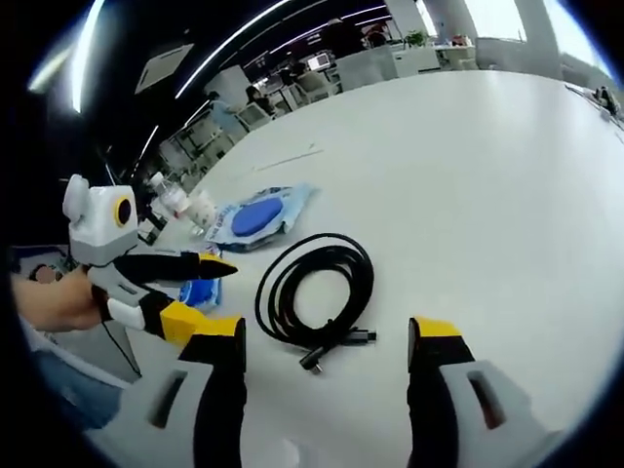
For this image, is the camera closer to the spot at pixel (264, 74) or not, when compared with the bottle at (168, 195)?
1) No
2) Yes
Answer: 1
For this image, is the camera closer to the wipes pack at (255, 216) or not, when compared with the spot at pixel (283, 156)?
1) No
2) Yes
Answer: 2
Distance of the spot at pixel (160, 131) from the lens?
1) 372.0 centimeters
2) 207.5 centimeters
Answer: 1
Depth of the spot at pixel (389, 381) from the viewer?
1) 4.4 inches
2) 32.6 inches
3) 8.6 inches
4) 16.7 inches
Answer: 1
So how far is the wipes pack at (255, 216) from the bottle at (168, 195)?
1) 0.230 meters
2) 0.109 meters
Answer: 1
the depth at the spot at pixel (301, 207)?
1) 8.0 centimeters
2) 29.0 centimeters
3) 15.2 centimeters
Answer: 2
